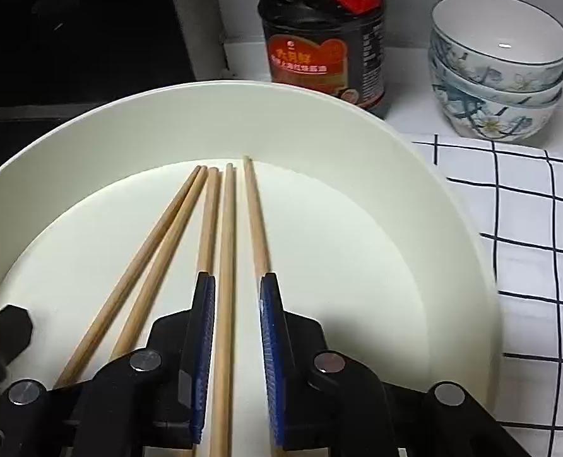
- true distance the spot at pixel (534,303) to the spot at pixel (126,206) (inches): 11
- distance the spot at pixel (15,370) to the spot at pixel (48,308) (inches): 2
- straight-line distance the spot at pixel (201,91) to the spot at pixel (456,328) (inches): 8
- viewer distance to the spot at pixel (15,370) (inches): 7
